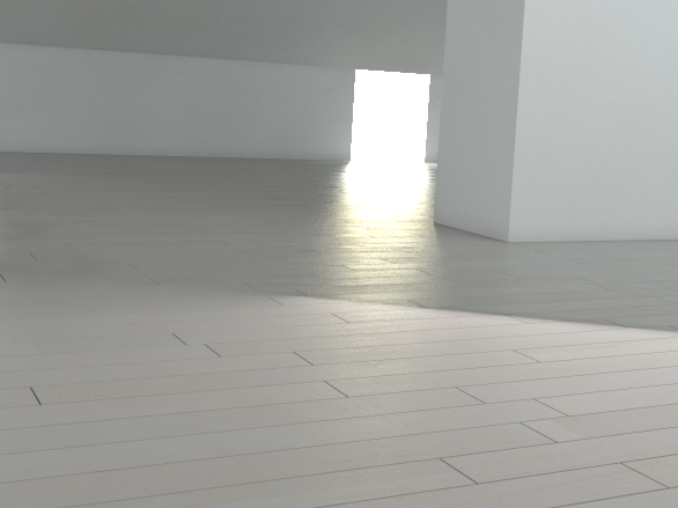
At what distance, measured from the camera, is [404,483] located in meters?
1.80

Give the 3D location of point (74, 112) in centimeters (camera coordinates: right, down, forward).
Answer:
(-228, -122, 891)

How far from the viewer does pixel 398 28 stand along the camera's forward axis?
9508 millimetres

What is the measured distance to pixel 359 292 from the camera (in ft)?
11.4

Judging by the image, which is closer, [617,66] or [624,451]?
[624,451]

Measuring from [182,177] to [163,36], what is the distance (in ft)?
7.11

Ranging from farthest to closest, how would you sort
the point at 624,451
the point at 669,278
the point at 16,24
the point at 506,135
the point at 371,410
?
the point at 16,24 > the point at 506,135 > the point at 669,278 > the point at 371,410 > the point at 624,451

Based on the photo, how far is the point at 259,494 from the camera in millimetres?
1718

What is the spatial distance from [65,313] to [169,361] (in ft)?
1.92

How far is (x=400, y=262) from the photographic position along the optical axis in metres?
4.13

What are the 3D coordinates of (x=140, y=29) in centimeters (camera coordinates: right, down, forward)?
(-170, -193, 876)

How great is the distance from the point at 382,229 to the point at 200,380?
281 centimetres

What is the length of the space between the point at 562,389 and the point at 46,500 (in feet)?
4.08

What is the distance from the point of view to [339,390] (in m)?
2.32

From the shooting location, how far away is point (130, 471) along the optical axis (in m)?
1.79

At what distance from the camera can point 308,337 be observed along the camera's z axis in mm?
2801

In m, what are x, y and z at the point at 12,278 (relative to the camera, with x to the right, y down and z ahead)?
(-1.06, 0.08, 3.39)

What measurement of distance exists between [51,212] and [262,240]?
1196 mm

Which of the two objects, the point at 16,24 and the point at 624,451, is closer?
the point at 624,451

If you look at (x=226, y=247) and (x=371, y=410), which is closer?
(x=371, y=410)

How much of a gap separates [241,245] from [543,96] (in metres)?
1.64

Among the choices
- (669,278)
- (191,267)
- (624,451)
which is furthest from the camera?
(669,278)

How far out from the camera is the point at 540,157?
4883 millimetres
